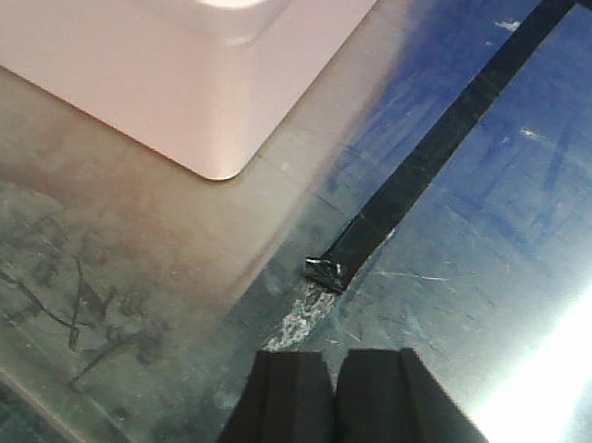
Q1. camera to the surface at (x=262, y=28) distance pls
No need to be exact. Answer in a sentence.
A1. The estimated depth of the surface at (x=262, y=28) from the camera is 19 centimeters.

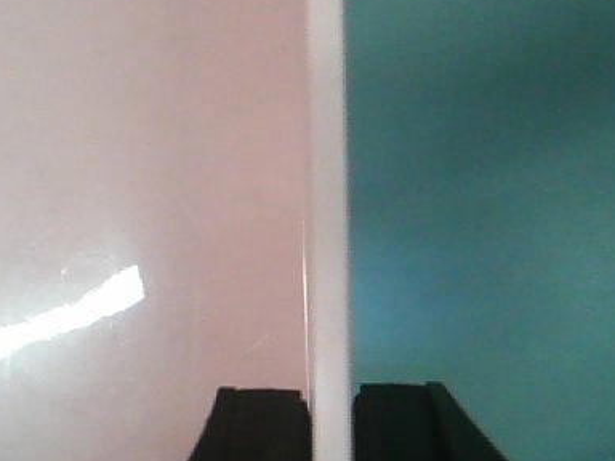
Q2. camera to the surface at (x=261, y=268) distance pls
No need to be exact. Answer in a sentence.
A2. The estimated depth of the surface at (x=261, y=268) from the camera is 20 centimeters.

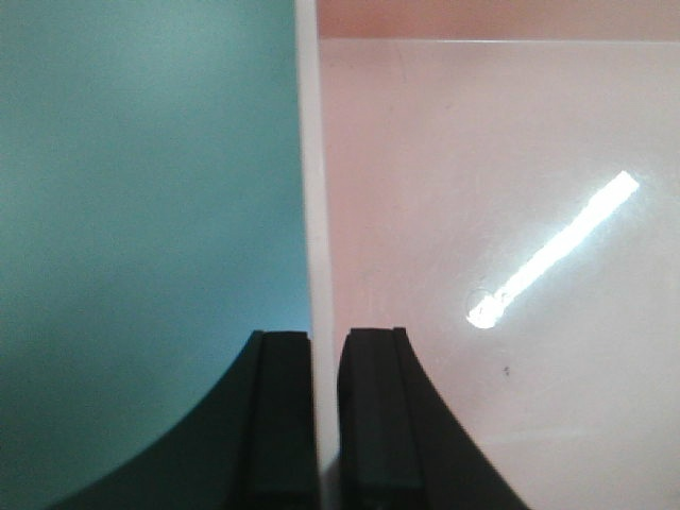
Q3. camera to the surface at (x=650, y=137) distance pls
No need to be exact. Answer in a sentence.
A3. The estimated depth of the surface at (x=650, y=137) from the camera is 20 centimeters.

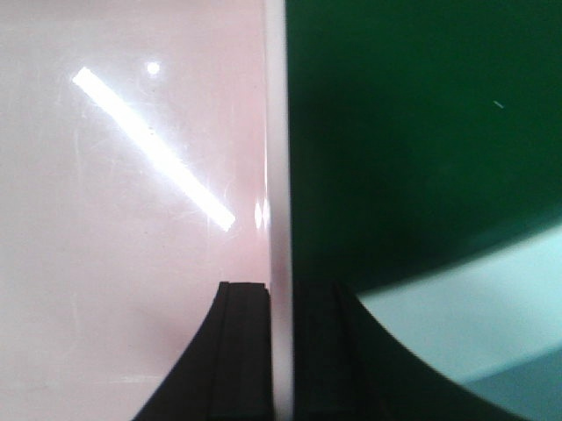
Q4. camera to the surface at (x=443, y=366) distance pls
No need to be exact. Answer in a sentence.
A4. The estimated depth of the surface at (x=443, y=366) from the camera is 24 centimeters.

